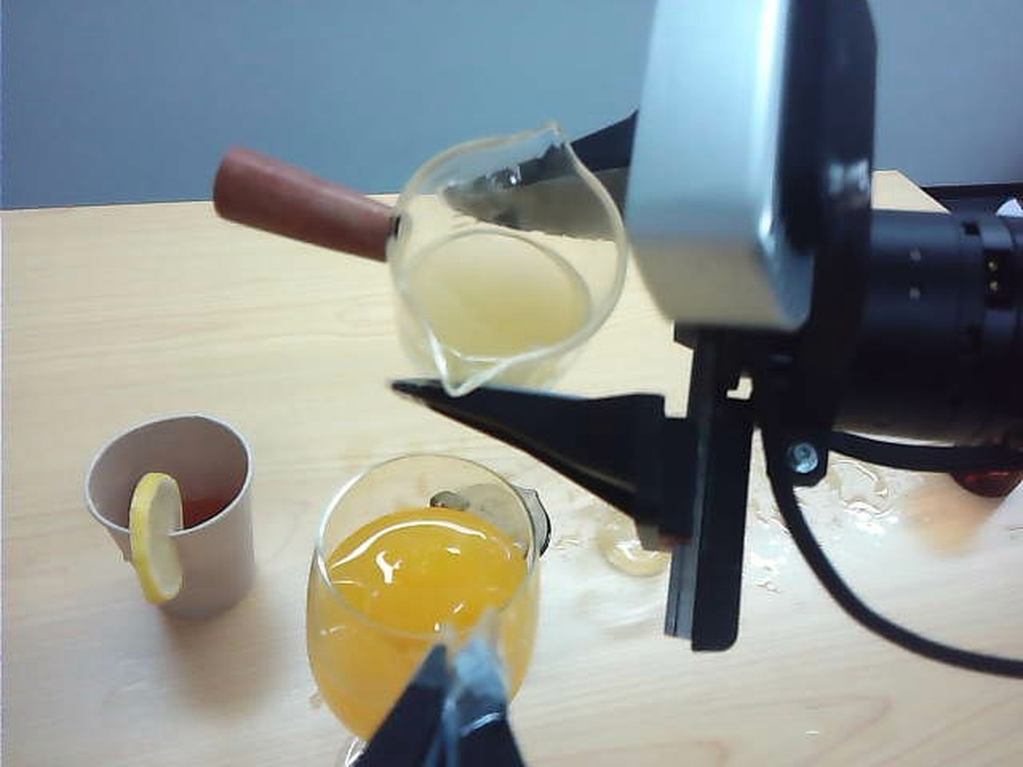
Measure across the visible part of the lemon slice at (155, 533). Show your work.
Real size: about 5.5 cm
Edges: (154, 473), (157, 604)
Size in pixels = sqrt((157 - 154)^2 + (604 - 473)^2) = 131 px
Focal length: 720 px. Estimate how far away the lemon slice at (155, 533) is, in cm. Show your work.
Depth = focal length * real size / size in pixels = 720 * 5.5 / 131 = 30.2 cm
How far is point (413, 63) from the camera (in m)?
1.663
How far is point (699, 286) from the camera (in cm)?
10.6
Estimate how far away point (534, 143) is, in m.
0.191
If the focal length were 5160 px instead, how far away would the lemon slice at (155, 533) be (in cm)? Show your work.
Depth = focal length * real size / size in pixels = 5160 * 5.5 / 131 = 216.6 cm
